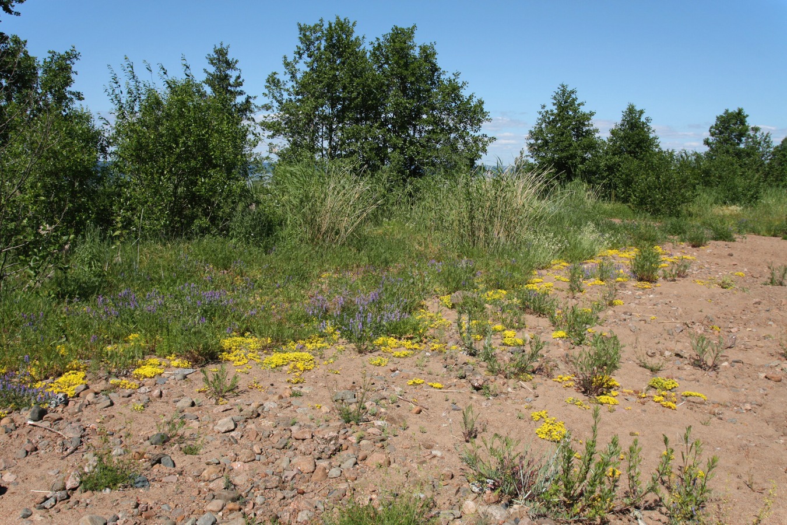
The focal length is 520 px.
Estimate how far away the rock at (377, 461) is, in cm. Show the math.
Edge pixels: (364, 462), (390, 459)
True span ≈ 15.4 cm
Apparent span = √((390 - 364)² + (462 - 459)²) = 26 px
Distance from the camera = focal length × true span / apparent span = 520 × 15.4 / 26 = 308.0 cm
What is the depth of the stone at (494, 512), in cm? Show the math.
Edge pixels: (480, 506), (505, 519)
True span ≈ 14.8 cm
Apparent span = √((505 - 480)² + (519 - 506)²) = 28 px
Distance from the camera = focal length × true span / apparent span = 520 × 14.8 / 28 = 274.9 cm
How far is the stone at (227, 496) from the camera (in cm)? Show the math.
Edge pixels: (214, 495), (240, 497)
True span ≈ 13.7 cm
Apparent span = √((240 - 214)² + (497 - 495)²) = 26 px
Distance from the camera = focal length × true span / apparent span = 520 × 13.7 / 26 = 274.0 cm
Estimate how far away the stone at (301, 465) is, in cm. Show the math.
Edge pixels: (290, 464), (316, 464)
True span ≈ 15.3 cm
Apparent span = 316 - 290 = 26 px
Distance from the camera = focal length × true span / apparent span = 520 × 15.3 / 26 = 306.0 cm
